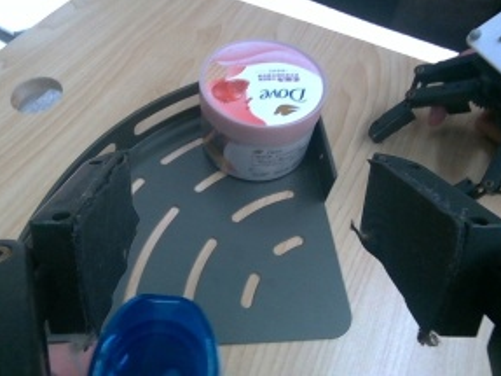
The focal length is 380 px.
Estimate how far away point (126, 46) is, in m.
0.417
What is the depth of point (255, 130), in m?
0.262
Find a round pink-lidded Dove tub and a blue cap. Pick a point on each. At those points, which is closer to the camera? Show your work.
Round pink-lidded Dove tub: at (262, 86), depth ≈ 28.1 cm
Blue cap: at (156, 341), depth ≈ 9.9 cm
Depths: 9.9 < 28.1
Closer: blue cap
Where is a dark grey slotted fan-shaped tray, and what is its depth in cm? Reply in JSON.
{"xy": [248, 263], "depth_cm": 27.8}
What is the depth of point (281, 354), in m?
0.243
